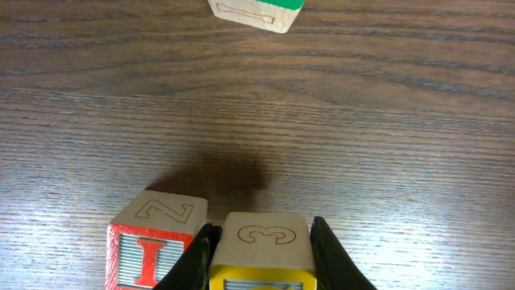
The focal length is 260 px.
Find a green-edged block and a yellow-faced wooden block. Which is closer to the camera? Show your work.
Green-edged block: at (257, 12), depth ≈ 10.2 cm
Yellow-faced wooden block: at (261, 241), depth ≈ 8.1 cm
Comparison: 8.1 < 10.2
Closer to the camera: yellow-faced wooden block
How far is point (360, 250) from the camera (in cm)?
12.7
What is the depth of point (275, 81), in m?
0.110
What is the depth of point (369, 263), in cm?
12.9
